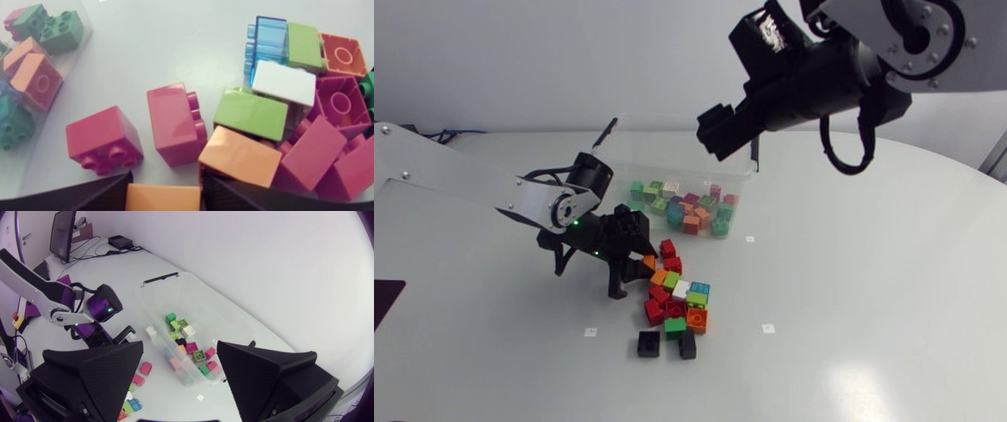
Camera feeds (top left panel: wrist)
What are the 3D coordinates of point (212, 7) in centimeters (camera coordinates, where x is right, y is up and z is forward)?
(2.2, 8.1, 18.8)

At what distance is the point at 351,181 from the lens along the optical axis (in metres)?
0.082

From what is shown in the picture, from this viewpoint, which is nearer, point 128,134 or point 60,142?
point 128,134

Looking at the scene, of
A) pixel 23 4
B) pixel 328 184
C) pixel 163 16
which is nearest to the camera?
pixel 328 184

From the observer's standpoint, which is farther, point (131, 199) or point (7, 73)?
point (7, 73)

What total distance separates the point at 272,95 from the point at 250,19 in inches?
3.68

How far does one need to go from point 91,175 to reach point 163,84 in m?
0.074

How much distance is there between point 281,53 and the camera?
0.396 feet

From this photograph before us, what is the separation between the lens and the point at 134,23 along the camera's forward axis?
19.2 cm

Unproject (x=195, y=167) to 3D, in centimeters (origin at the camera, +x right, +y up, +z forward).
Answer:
(0.5, -3.3, 12.7)

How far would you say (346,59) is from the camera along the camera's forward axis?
0.126 meters

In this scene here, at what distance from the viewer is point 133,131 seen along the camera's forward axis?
0.426ft

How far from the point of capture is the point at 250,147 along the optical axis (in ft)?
0.316

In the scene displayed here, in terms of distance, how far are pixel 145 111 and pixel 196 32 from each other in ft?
0.241

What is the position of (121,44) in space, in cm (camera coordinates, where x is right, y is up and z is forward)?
(-5.1, 4.9, 18.1)

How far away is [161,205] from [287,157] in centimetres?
5.6

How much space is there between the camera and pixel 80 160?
10.9 centimetres

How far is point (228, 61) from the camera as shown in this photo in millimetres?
158

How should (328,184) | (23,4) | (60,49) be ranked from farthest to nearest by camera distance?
(60,49), (23,4), (328,184)

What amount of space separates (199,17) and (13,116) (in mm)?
158

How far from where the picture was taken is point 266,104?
0.344 ft

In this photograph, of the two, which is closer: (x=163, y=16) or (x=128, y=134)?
(x=128, y=134)

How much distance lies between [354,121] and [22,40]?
8.18 inches
